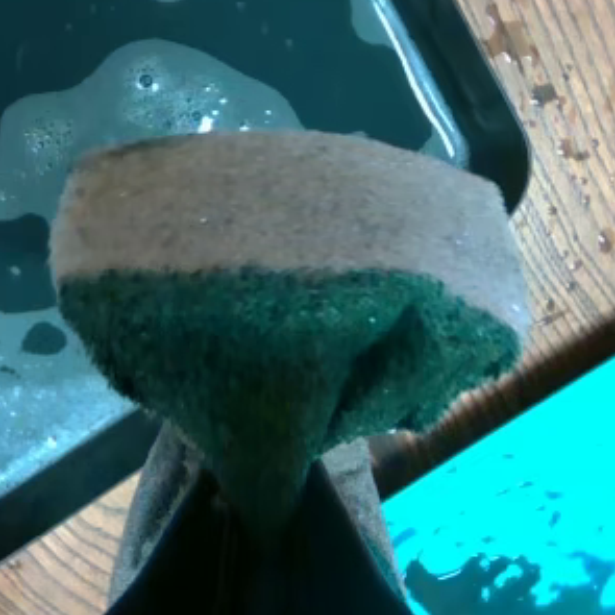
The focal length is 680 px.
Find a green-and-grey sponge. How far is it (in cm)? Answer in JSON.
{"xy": [290, 286], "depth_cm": 6.9}
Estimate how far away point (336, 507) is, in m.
0.07
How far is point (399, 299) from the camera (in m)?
0.07
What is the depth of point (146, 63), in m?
0.24
